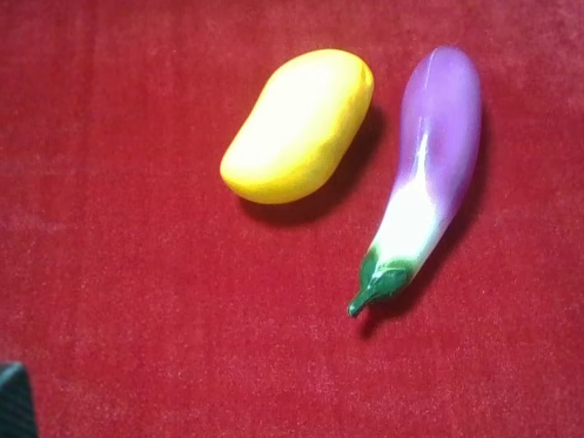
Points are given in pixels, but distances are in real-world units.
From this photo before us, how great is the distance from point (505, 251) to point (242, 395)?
0.585 feet

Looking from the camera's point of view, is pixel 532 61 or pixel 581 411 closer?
pixel 581 411

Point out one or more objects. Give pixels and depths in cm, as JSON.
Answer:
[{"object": "eggplant", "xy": [429, 164], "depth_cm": 40.9}, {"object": "mango", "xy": [299, 125], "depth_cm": 41.3}]

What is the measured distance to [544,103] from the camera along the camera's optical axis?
492 millimetres

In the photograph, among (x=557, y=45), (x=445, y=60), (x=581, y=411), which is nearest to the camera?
(x=581, y=411)

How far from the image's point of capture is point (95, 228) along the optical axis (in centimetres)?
43.2

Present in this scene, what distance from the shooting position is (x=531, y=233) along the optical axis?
1.424ft

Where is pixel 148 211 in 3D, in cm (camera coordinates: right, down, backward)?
(-8.8, -0.4, -43.9)

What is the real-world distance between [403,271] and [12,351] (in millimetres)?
216

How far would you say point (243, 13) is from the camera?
21.14 inches

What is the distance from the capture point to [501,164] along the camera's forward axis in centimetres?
46.2

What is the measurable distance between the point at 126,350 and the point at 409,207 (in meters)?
0.175

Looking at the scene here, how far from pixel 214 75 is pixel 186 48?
34mm

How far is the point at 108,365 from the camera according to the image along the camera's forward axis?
384mm

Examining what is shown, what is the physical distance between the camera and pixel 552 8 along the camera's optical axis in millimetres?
544

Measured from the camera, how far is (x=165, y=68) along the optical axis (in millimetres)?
505

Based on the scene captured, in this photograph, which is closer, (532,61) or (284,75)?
(284,75)

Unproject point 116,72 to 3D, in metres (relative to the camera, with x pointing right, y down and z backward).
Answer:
(-0.122, -0.102, -0.502)
